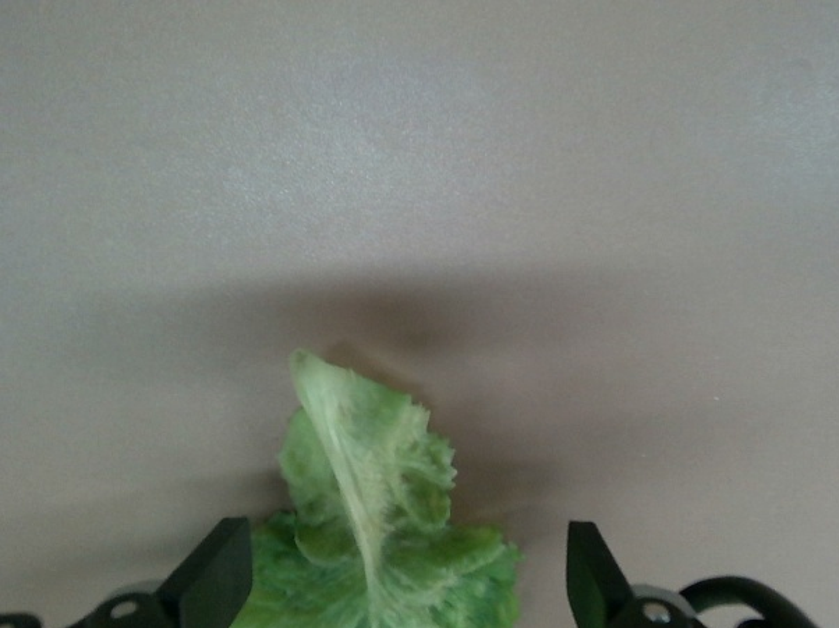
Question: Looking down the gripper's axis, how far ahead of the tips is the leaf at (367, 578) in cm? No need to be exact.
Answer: around 2cm

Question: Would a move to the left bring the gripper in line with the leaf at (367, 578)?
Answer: yep

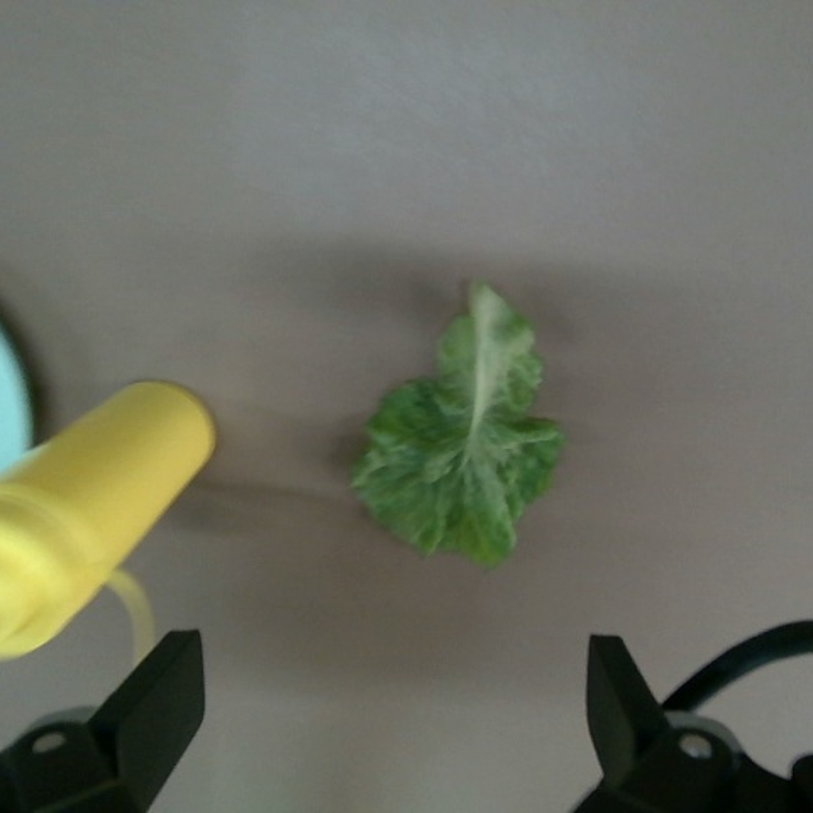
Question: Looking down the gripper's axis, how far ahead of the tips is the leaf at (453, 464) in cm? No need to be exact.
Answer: around 22cm

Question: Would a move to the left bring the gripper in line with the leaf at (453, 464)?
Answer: nope

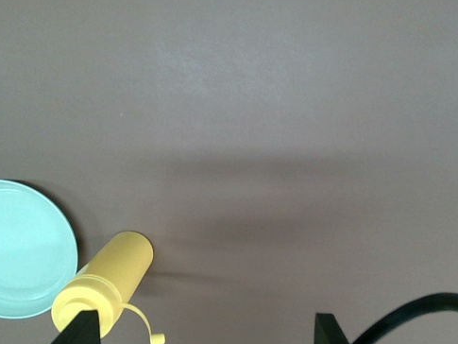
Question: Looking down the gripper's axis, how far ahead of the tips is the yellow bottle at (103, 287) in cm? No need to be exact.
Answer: around 19cm

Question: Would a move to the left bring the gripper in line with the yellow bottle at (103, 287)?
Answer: yep

